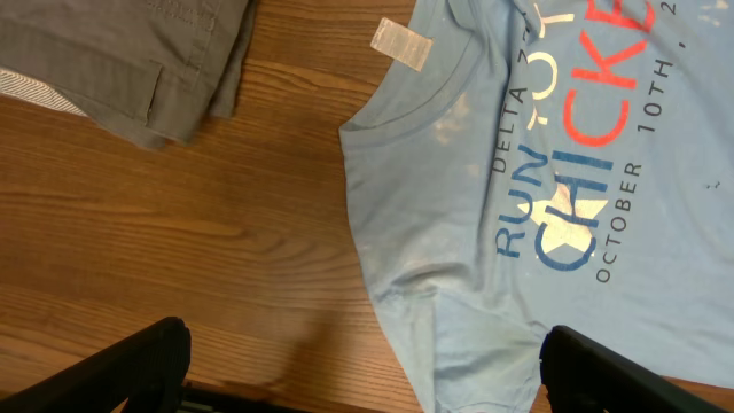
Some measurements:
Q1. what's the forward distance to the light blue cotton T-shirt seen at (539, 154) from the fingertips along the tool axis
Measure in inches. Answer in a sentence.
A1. Counting only the direction the gripper points, the light blue cotton T-shirt seen at (539, 154) is ahead of the jaw tips by 9.9 in.

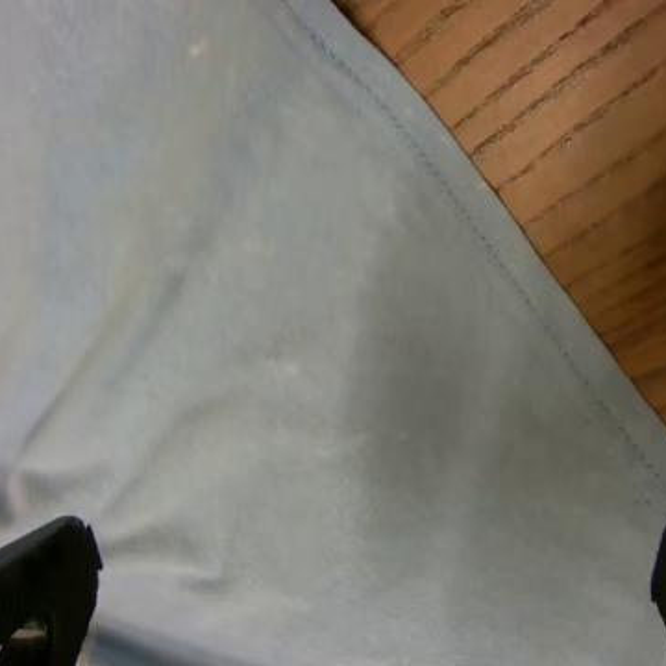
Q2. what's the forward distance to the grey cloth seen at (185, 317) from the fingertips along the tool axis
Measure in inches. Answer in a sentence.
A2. Counting only the direction the gripper points, the grey cloth seen at (185, 317) is ahead of the jaw tips by 4.3 in.

